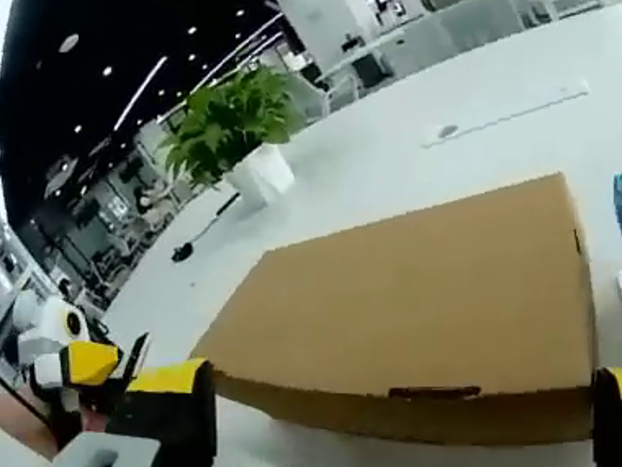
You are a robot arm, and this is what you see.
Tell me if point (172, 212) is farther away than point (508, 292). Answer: Yes.
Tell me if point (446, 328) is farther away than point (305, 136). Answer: No.
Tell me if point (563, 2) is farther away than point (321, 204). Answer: Yes.
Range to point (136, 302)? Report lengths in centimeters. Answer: Around 107.7 cm.
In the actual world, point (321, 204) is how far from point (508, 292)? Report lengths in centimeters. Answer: Around 50.8 cm.
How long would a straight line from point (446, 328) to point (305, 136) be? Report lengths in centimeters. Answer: Around 112.8 cm.
